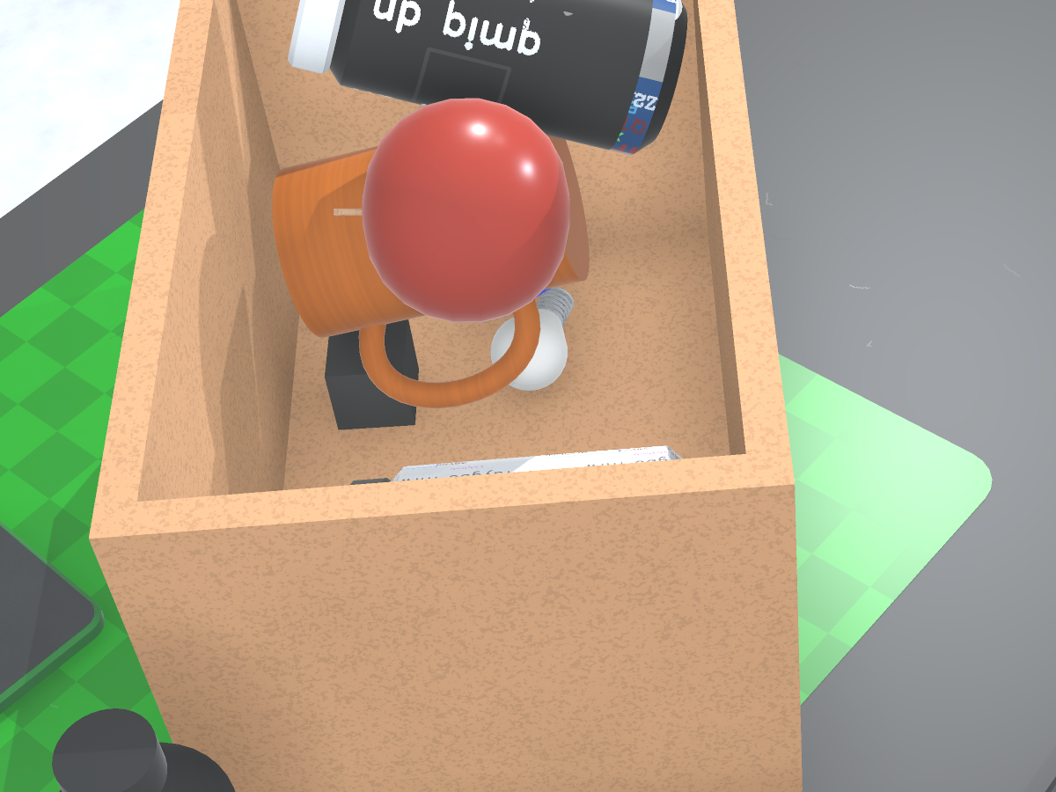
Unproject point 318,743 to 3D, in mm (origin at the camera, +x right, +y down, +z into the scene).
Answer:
(-67, 111, 678)

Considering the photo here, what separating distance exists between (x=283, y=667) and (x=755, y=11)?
19.09 inches

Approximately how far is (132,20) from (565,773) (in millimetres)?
1913

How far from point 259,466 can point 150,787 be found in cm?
20.8

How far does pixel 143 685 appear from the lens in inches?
30.57

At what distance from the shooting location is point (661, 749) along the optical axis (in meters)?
0.682

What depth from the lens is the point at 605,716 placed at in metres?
0.668

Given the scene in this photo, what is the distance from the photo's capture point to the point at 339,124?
2.826ft

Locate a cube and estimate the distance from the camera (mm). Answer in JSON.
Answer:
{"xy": [357, 386], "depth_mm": 830}

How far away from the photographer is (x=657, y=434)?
32.62 inches

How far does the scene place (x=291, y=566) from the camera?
0.611 metres

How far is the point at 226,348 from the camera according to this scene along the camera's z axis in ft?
2.449

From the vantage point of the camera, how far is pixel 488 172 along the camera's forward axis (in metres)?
0.697

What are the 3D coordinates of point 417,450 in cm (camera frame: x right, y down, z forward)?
(-4.4, 2.1, 83.7)

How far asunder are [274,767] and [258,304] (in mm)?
199

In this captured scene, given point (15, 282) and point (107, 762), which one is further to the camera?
point (15, 282)

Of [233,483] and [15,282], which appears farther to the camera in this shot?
[15,282]

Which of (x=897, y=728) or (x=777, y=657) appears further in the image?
(x=897, y=728)
